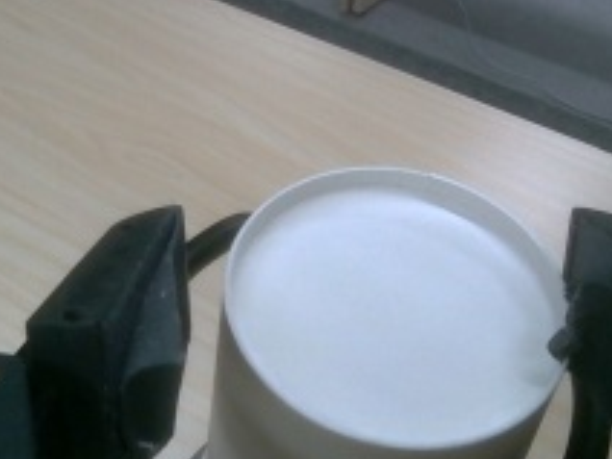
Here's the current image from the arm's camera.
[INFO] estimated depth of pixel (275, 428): 8.2 cm.
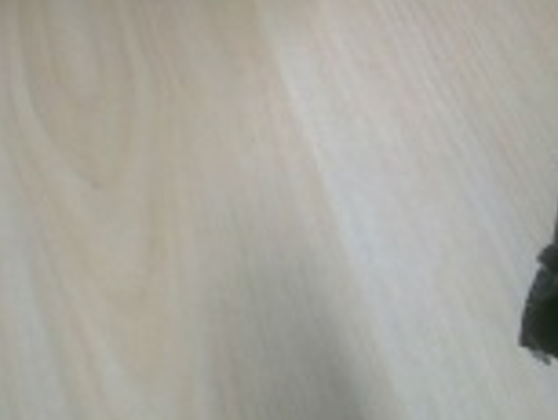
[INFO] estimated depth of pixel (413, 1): 20.3 cm.
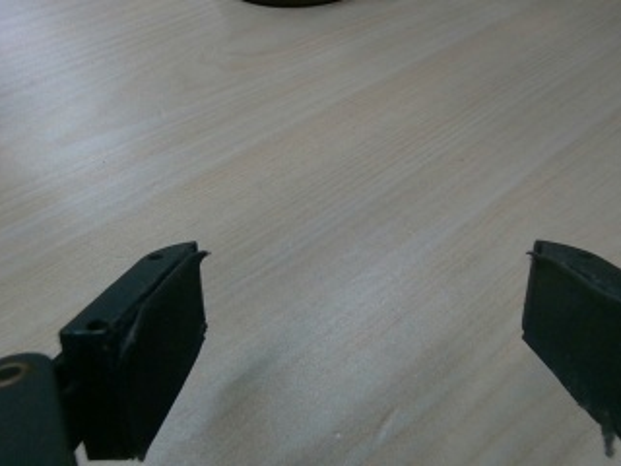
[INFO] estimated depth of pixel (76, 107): 19.0 cm.
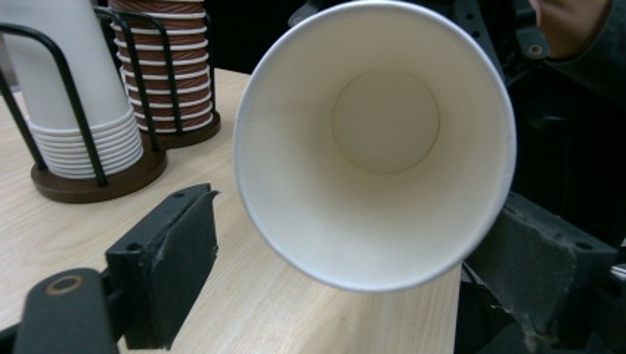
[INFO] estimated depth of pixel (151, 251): 6.6 cm.
